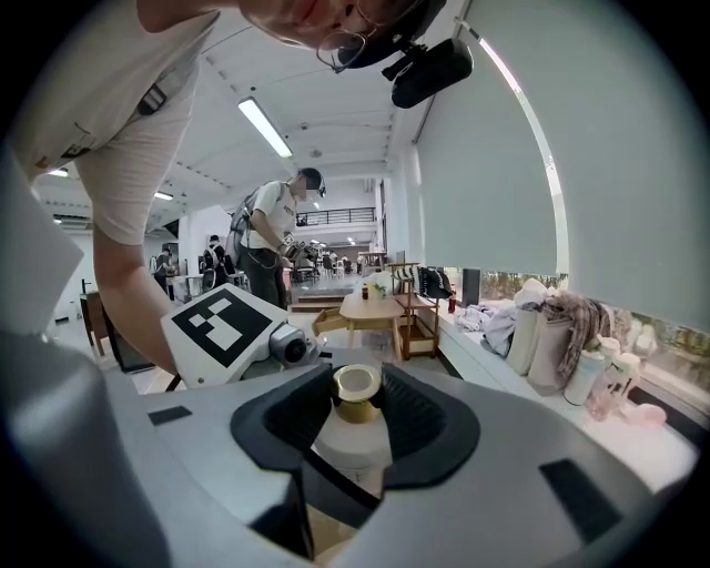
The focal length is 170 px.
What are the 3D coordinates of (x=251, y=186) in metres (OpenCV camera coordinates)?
(-2.592, -2.363, 3.379)

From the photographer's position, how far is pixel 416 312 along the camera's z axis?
1.97 metres

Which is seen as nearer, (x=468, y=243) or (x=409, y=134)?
(x=468, y=243)

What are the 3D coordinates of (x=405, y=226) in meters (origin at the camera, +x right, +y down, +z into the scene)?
(0.745, -0.863, 2.441)

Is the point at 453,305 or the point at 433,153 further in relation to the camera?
the point at 433,153

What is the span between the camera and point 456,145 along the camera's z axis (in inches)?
41.98

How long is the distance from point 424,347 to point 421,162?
238.3 centimetres

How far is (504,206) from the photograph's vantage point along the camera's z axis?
716mm

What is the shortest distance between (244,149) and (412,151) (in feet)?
9.56

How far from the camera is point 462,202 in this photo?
117.5 cm

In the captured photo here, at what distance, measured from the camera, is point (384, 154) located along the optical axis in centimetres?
289.8

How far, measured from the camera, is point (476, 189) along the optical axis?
3.111 feet

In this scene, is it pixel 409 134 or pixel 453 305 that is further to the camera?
pixel 409 134

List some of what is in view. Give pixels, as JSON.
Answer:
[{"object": "gold cap", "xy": [357, 391]}]

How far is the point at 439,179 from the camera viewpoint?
1515 millimetres

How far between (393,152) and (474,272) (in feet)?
8.53

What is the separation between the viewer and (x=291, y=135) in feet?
7.03

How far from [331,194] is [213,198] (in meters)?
3.29
